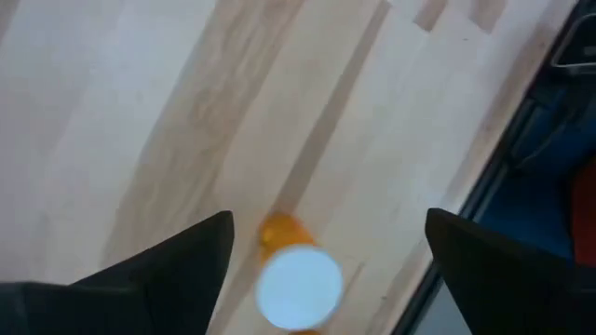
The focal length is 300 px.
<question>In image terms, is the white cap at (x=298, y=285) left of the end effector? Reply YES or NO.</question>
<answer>YES</answer>
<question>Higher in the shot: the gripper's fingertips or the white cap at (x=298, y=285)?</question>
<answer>The gripper's fingertips.</answer>
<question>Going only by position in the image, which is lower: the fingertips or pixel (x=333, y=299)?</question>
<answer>Pixel (x=333, y=299).</answer>
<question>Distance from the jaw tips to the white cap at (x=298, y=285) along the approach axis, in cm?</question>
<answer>About 3 cm.</answer>
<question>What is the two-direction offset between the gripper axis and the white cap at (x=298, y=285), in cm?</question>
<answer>1 cm left / 5 cm down.</answer>
